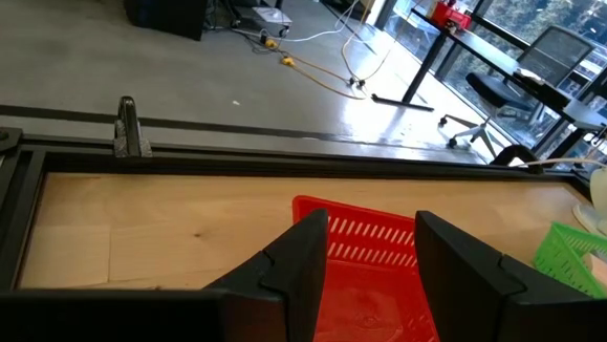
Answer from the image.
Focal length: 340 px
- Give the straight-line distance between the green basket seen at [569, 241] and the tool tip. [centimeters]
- 41.3 cm
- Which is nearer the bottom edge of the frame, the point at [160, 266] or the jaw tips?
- the point at [160, 266]
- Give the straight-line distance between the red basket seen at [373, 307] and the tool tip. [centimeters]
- 19.3 cm
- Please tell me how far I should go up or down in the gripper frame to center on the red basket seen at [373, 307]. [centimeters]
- down: 14.8 cm
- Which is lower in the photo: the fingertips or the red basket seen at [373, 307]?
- the red basket seen at [373, 307]
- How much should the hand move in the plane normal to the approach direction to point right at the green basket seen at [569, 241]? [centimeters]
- right: 27.1 cm, down: 17.3 cm
